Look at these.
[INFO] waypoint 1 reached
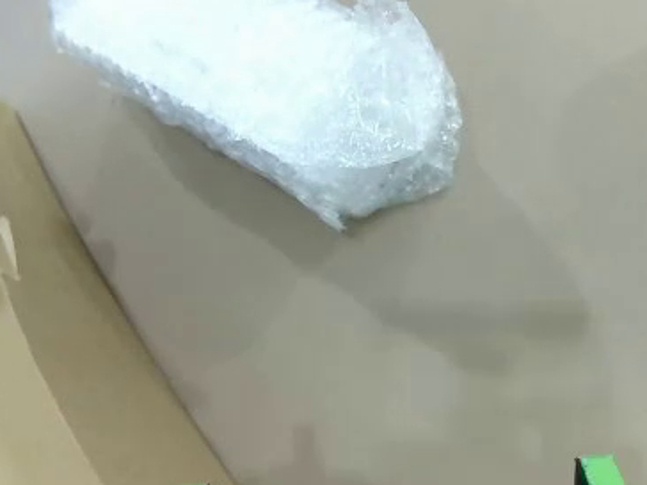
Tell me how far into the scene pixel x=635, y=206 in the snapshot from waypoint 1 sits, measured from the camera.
23.3 centimetres
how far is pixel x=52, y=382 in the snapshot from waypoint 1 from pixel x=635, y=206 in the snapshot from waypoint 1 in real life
22.1 centimetres
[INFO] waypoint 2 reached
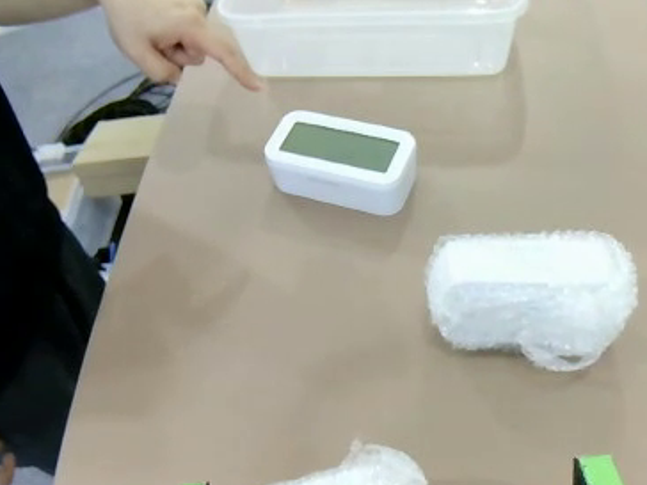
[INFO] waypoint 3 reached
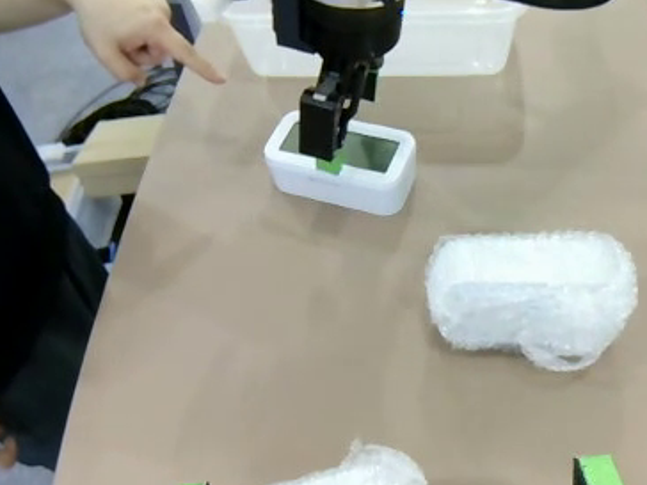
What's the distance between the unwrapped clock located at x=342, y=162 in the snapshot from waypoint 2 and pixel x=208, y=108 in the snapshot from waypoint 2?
22.2 centimetres
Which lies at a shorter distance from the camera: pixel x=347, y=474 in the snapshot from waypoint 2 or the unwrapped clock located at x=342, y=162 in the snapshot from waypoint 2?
Pixel x=347, y=474 in the snapshot from waypoint 2
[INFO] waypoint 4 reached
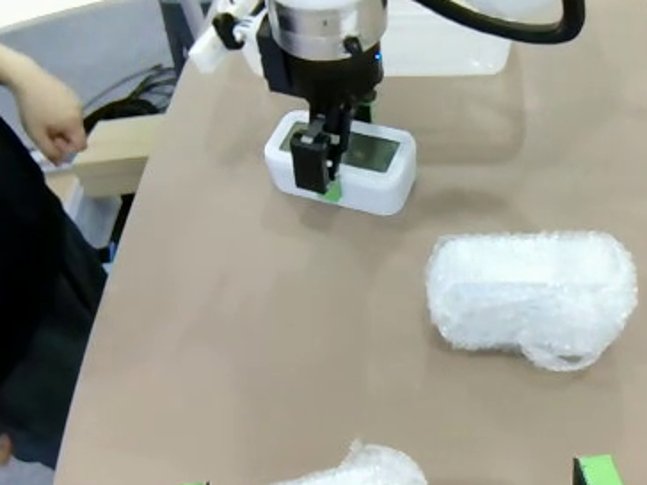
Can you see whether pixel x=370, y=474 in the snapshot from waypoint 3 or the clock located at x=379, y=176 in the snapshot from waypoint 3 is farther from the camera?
The clock located at x=379, y=176 in the snapshot from waypoint 3
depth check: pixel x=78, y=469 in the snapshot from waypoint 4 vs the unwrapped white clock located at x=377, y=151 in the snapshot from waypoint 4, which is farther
The unwrapped white clock located at x=377, y=151 in the snapshot from waypoint 4
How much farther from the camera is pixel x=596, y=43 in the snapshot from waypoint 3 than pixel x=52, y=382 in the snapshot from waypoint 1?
51.7 centimetres
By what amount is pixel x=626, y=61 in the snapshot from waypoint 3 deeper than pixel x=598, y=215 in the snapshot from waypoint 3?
11.9 centimetres
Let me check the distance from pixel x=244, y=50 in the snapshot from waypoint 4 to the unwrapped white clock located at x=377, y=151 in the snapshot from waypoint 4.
27.6 centimetres
